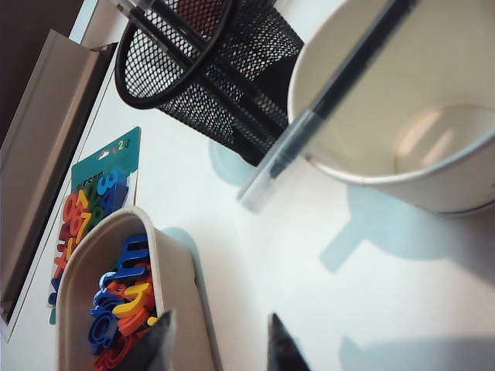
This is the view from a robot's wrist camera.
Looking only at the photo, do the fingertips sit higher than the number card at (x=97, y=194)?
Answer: no
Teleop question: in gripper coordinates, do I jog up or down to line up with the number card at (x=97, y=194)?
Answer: down
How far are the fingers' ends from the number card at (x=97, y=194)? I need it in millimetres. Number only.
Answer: 292
